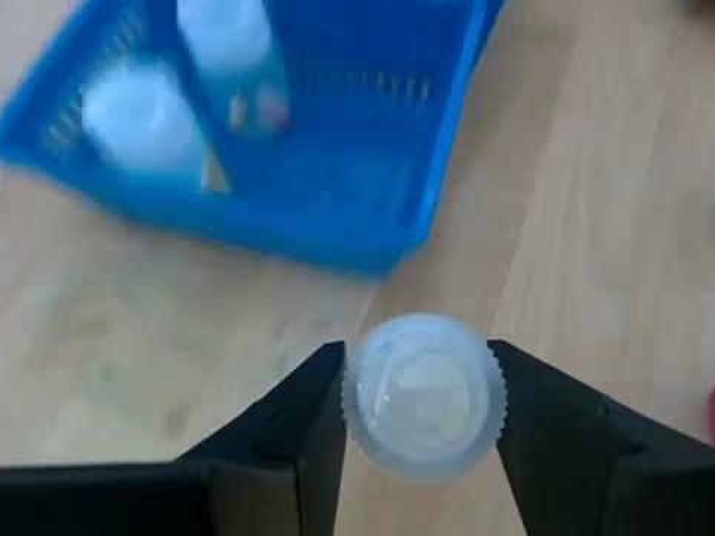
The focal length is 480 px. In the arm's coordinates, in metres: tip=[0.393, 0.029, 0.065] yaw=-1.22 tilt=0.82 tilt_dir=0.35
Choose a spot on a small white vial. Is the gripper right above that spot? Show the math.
Small white vial: pixel (423, 398)
Going straight down, the gripper lands at: (416, 356)
Gap right in the picture ≈ -0.001 m
Gap up in the picture ≈ -0.014 m
Picture right, in the arm's axes = (cos(yaw), sin(yaw)) = (cos(-1.22), sin(-1.22)) = (0.344, -0.939)
Picture up, in the arm's axes = (-sin(yaw), cos(yaw)) = (0.939, 0.344)
Move = gap right * picture right + gap up * picture up = -0.001 * (0.344, -0.939) + (-0.014) * (0.939, 0.344) = (-0.013, -0.004) m
New position = tip + move = (0.393, 0.029) + (-0.013, -0.004) = (0.380, 0.025) m
Length of the move = sqrt((-0.013)^2 + (-0.004)^2) = 0.014 m
Lined up (within 0.02 m)? 0.014 < 0.02, so yes
